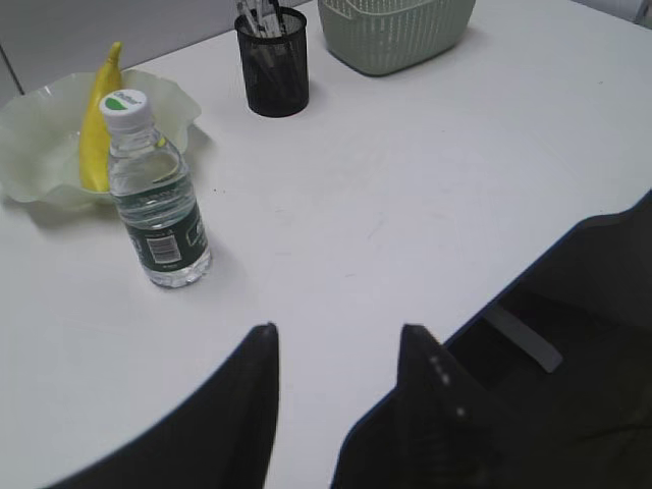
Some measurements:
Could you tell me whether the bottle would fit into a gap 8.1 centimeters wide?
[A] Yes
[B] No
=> A
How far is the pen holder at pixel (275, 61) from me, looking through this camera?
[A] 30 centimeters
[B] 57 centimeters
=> B
